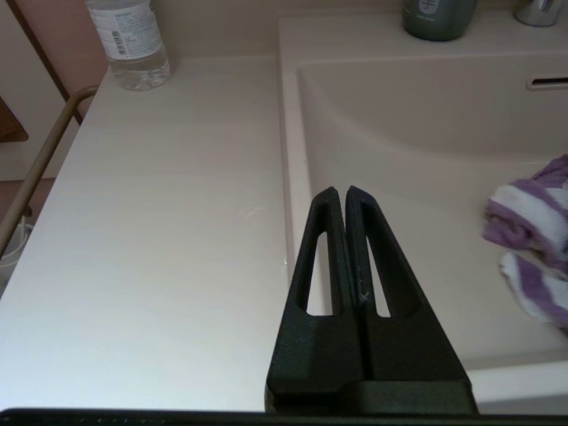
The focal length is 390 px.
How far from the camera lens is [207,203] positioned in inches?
14.09

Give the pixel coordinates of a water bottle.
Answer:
(129, 41)

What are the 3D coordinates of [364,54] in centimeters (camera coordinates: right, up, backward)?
(8.6, 16.9, -40.6)

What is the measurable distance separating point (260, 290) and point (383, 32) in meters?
0.33

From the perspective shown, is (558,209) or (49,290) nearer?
(49,290)

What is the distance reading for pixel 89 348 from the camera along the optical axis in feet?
0.90

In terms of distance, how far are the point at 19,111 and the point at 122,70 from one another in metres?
0.24

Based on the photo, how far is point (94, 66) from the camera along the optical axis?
0.54 metres

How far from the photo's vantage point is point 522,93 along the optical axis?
41.8cm

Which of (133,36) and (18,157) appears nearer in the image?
(133,36)

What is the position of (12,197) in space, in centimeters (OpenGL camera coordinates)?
(-51.3, 2.8, -75.4)

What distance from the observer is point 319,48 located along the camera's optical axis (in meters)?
0.42

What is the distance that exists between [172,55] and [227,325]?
0.39 meters

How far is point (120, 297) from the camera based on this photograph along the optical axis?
0.30 m

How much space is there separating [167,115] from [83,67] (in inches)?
7.71

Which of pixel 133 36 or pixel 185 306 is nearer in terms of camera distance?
pixel 185 306

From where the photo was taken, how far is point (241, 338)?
0.27 meters

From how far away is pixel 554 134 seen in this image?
1.452 feet
